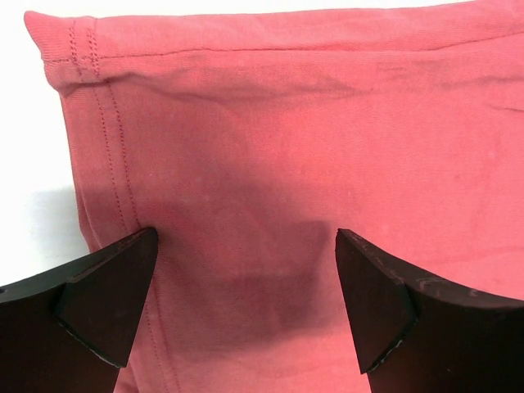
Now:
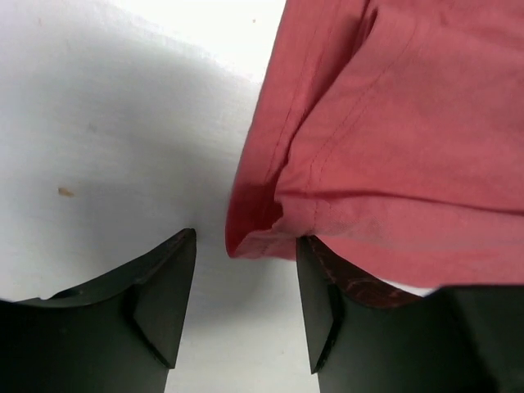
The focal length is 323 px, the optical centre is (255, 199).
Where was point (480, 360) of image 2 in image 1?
on the gripper
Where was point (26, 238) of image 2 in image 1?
out of view
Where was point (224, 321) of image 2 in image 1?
out of view
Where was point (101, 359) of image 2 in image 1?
on the gripper
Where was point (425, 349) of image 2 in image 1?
on the gripper
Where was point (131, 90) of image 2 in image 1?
out of view
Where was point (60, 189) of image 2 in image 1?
out of view
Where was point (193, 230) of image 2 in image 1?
on the gripper
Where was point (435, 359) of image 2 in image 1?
on the gripper
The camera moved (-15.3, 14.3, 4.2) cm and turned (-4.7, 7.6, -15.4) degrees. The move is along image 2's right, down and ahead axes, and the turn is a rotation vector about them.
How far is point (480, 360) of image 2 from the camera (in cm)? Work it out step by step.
In image 1: it moves with the camera, so can't triangulate
Estimated depth ~ 3.1 cm
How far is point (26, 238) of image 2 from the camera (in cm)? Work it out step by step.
In image 1: out of view, so can't triangulate
Estimated depth ~ 13.7 cm
